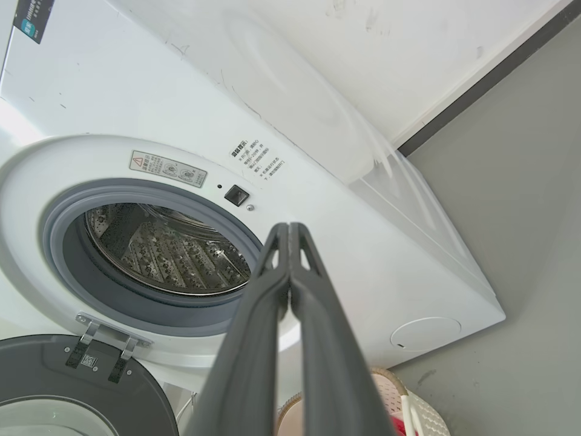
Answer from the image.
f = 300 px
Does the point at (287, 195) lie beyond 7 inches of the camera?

Yes.

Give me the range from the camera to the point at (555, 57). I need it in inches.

26.9 inches.

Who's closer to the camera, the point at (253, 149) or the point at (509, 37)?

The point at (253, 149).

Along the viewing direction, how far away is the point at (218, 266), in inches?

32.4 inches.

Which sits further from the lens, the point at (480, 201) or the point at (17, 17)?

The point at (480, 201).

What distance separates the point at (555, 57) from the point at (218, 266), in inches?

39.1 inches.

